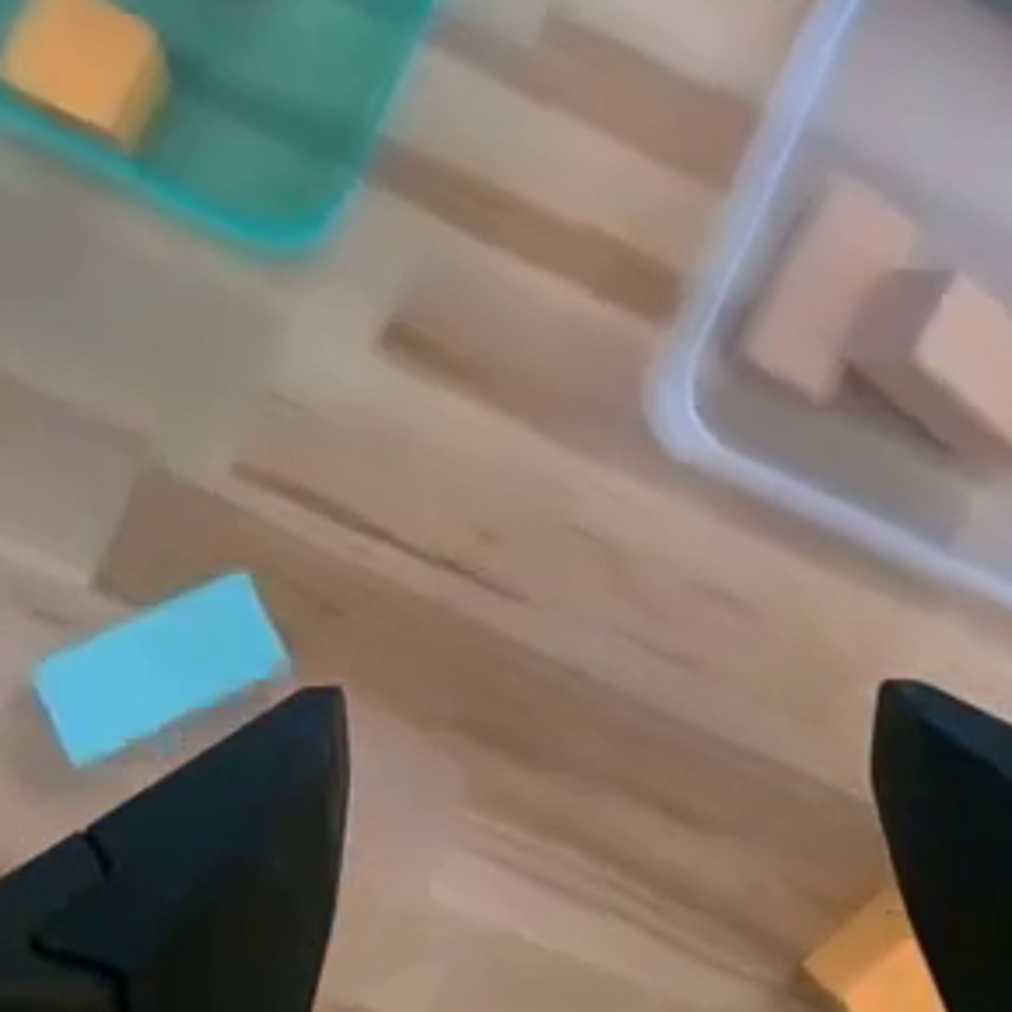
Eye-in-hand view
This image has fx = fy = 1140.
From the teal block at column 162, row 663 to the orange block at column 880, row 975 it is nine inches.
To fit around the teal block at column 162, row 663, the fingers should spread one inch.
From the viewpoint of this photo, the orange block at column 880, row 975 is twelve inches away.
